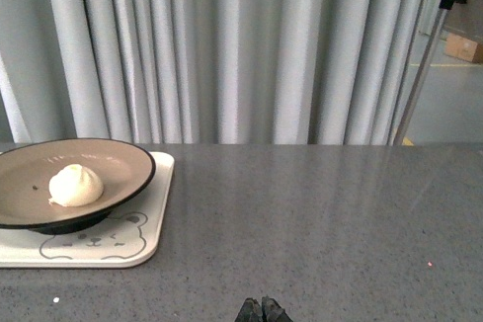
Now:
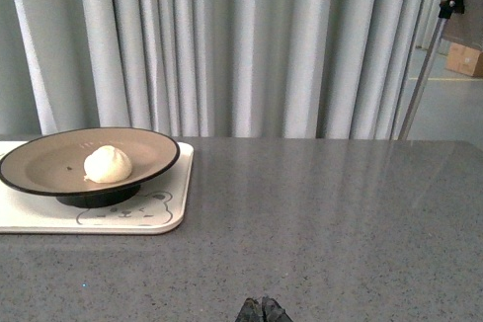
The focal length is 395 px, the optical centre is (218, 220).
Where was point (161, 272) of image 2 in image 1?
[128, 317]
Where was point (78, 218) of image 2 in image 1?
[41, 248]
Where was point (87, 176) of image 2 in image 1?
[52, 199]
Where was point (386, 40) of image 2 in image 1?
[383, 38]
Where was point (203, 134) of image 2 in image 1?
[187, 141]
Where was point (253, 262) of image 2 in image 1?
[232, 302]
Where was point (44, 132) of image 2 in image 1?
[16, 139]
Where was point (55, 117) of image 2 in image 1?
[27, 123]
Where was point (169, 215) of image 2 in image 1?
[142, 243]
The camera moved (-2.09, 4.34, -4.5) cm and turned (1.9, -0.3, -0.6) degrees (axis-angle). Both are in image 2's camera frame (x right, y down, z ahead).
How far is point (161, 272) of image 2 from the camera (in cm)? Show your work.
Match in image 1: (128, 317)
Lens distortion: small
Corrected for the turn = (128, 317) rotated by (-1.9, 0.3, 0.6) degrees = (128, 330)
Disparity in y = 330 - 272 = 58 px
Pixels from centre = 330 - 220 = 110 px
Depth = (focal length * move down - pixels from centre * move ahead) / disparity = (395 * 4.34 - 110 * (-4.5)) / 58 = (1714.3 - (-495)) / 58 = 2209.3 / 58 = 38.1 cm
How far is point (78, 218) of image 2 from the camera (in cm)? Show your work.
Match in image 1: (41, 248)
Lens distortion: small
Corrected for the turn = (41, 248) rotated by (-1.9, 0.3, 0.6) degrees = (43, 259)
Disparity in y = 259 - 218 = 41 px
Pixels from centre = 259 - 220 = 39 px
Depth = (focal length * move down - pixels from centre * move ahead) / disparity = (395 * 4.34 - 39 * (-4.5)) / 41 = (1714.3 - (-175.5)) / 41 = 1889.8 / 41 = 46.1 cm
